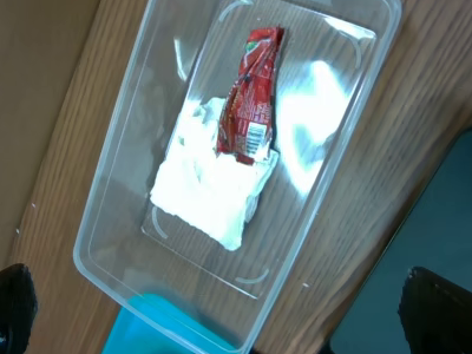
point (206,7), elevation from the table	0.020 m
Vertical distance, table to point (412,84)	0.000 m
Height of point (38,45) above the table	0.064 m
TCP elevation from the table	0.290 m
